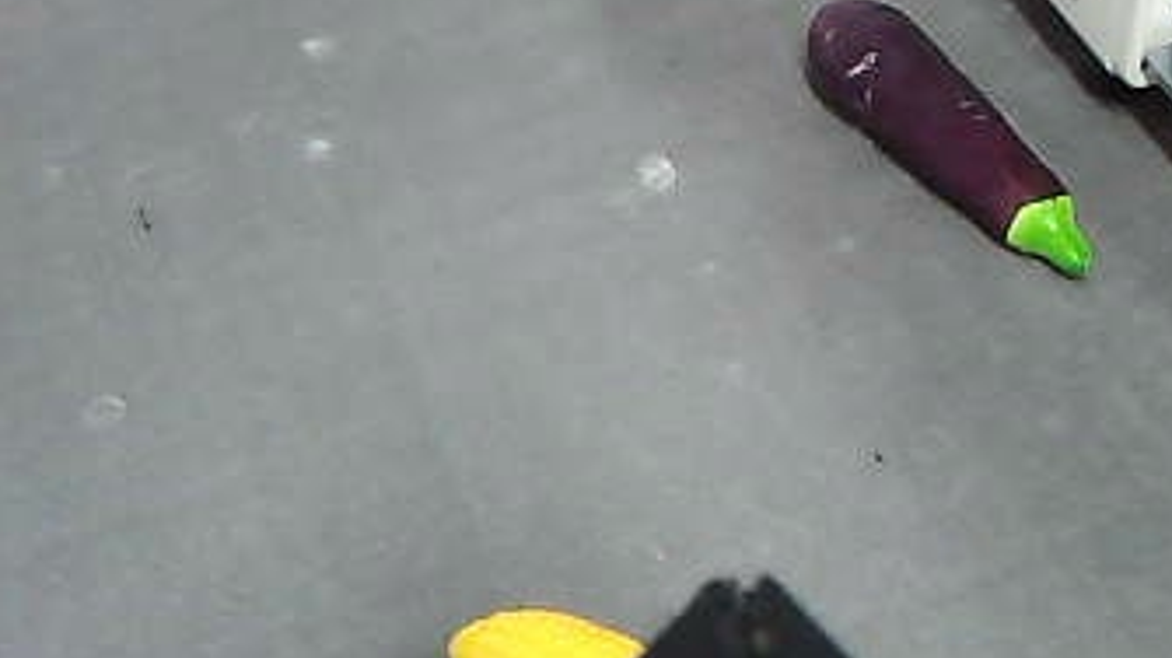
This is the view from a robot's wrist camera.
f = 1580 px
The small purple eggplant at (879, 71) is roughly 4 centimetres across.
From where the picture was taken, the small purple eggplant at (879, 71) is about 64 centimetres away.
